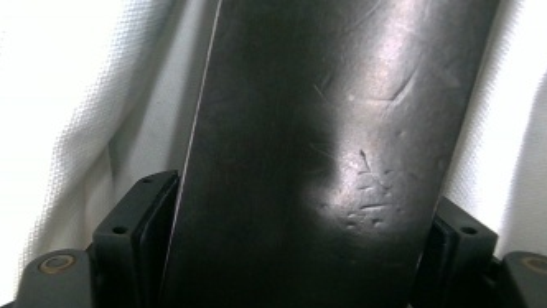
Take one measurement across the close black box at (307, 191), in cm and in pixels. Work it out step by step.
Real span ≈ 4.6 cm
Edges: (187, 167), (431, 217)
Apparent span = √((431 - 187)² + (217 - 167)²) = 249 px
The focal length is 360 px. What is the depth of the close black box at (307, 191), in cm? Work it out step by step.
Distance = focal length × real span / apparent span = 360 × 4.6 / 249 = 6.7 cm
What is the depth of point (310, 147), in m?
0.063
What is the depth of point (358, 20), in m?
0.060
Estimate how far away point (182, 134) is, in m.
0.126
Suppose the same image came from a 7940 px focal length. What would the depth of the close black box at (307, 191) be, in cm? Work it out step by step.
Distance = focal length × real span / apparent span = 7940 × 4.6 / 249 = 146.7 cm
